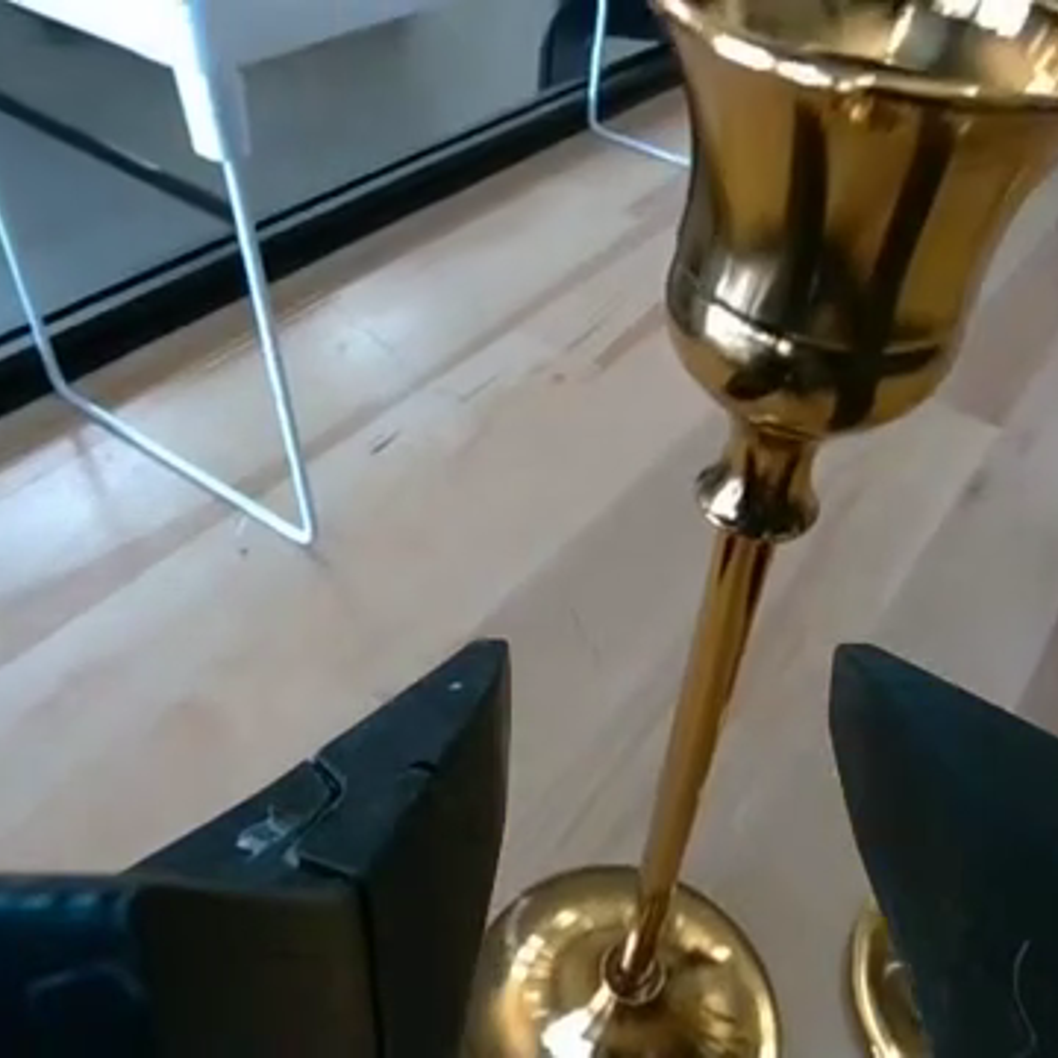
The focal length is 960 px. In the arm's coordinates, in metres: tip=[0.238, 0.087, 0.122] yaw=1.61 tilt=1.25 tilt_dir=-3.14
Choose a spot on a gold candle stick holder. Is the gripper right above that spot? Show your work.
Gold candle stick holder: pixel (891, 113)
Where the gripper would land: (675, 701)
Error right in the picture ≈ 0.004 m
Error up in the picture ≈ -0.005 m (as if seen from straight overhead; perspective puts the point's pixel above the landing spot)
Picture right, in the arm's axes = (cos(yaw), sin(yaw)) = (cos(1.61), sin(1.61)) = (-0.039, 0.999)
Picture up, in the arm's axes = (-sin(yaw), cos(yaw)) = (-0.999, -0.039)
Move = error right * picture right + error up * picture up = 0.004 * (-0.039, 0.999) + (-0.005) * (-0.999, -0.039) = (0.005, 0.004) m
New position = tip + move = (0.238, 0.087) + (0.005, 0.004) = (0.243, 0.091) m
Length of the move = sqrt(0.005^2 + 0.004^2) = 0.006 m
Lined up (within 0.02 m)? 0.006 < 0.02, so yes
